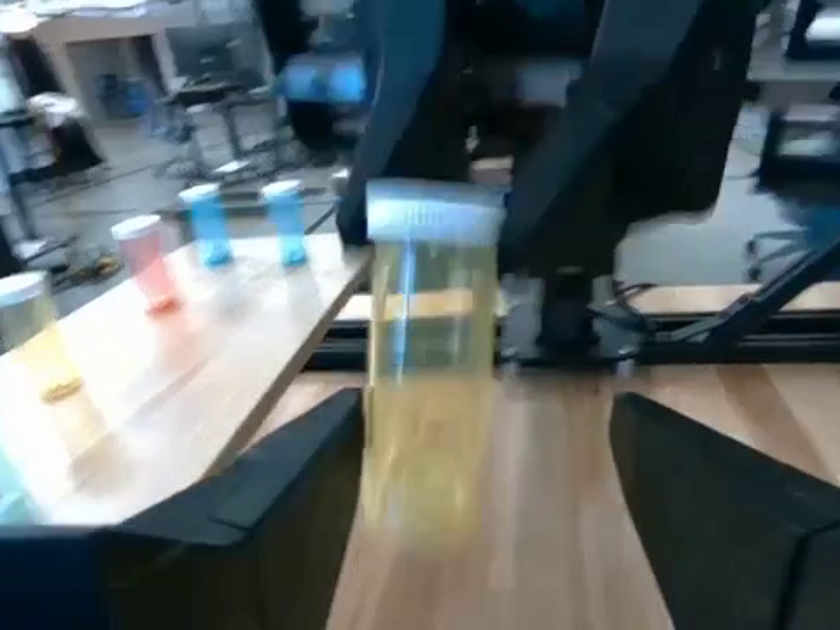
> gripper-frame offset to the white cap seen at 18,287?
Left by 218 mm, down by 23 mm, forward by 163 mm
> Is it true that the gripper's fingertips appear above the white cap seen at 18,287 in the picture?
No
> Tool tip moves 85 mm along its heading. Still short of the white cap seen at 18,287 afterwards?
Yes
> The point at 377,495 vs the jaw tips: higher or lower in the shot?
Lower
